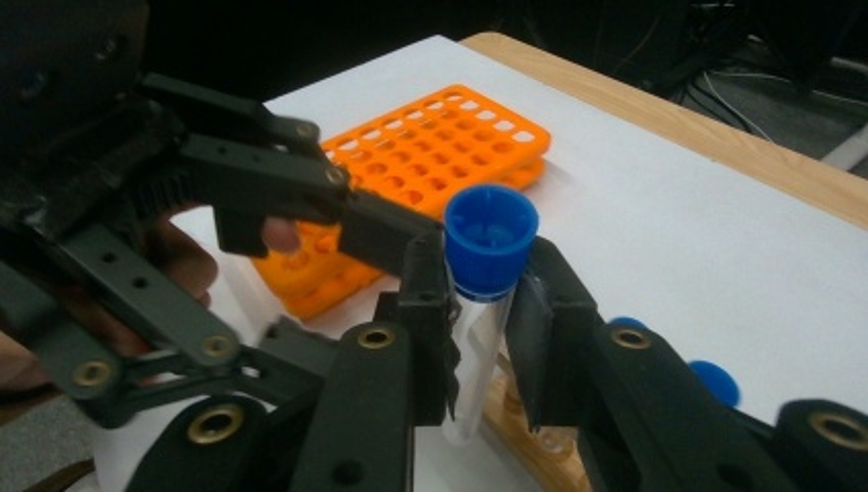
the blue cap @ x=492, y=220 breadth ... 0.012 metres
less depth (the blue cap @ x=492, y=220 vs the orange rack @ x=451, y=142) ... the blue cap
